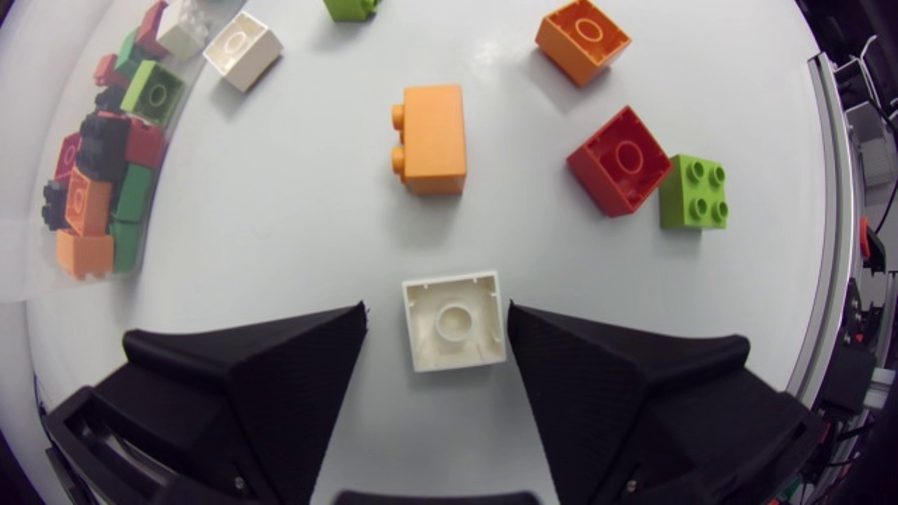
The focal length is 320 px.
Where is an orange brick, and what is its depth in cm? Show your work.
Pixel: (428, 118)
Edge pixels: (400, 139), (463, 139)
Apparent size = 463 − 400 = 63 px
True size ≈ 2.0 cm
Distance from the camera = focal length × true size / apparent size = 320 × 2.0 / 63 = 10.2 cm
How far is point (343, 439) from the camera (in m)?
0.121
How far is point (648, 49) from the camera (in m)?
0.128
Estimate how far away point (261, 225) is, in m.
0.129
